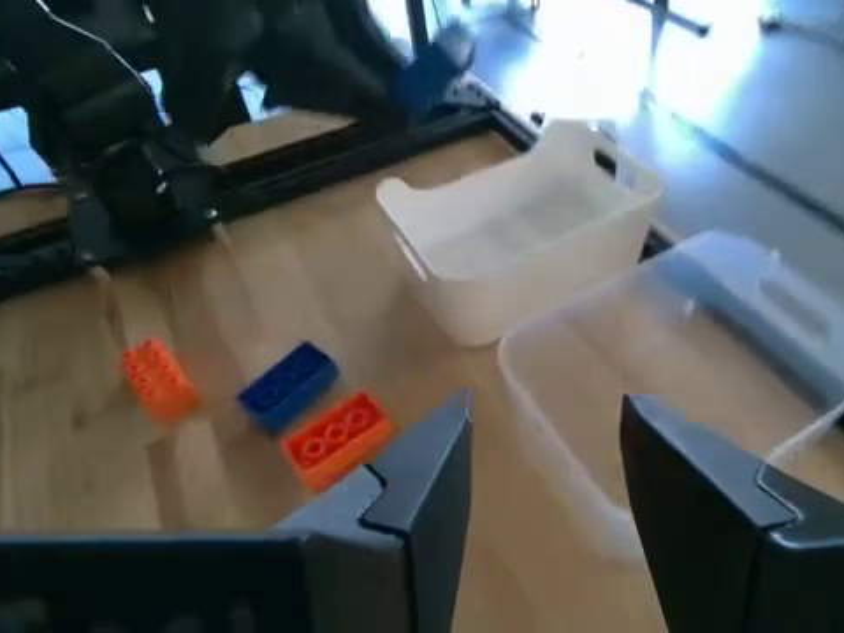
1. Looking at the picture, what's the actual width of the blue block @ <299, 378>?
1.5 inches
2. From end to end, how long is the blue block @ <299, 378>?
2.4 inches
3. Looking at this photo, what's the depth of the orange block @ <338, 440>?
14.4 inches
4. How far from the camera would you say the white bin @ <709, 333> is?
17.3 inches
